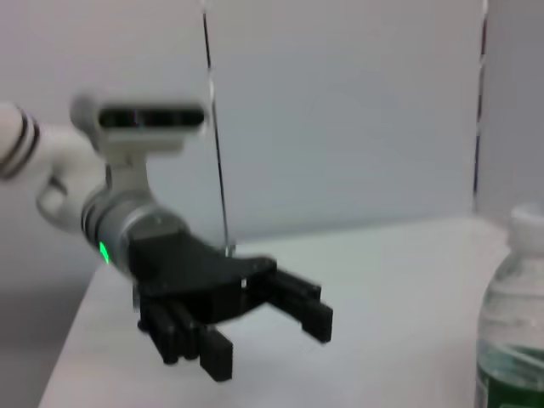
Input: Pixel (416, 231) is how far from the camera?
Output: About 74.8 cm.
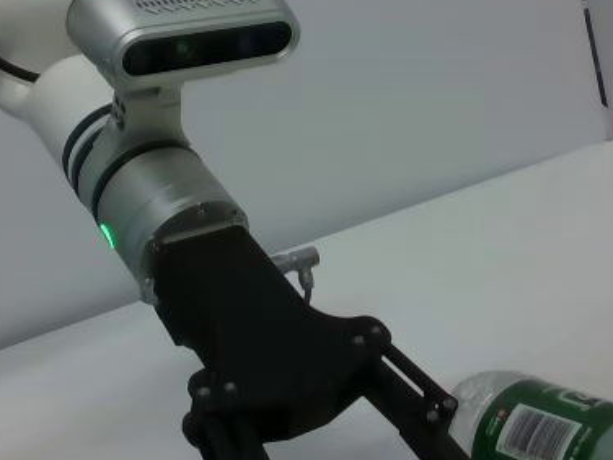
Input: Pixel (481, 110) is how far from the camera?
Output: About 87.4 cm.
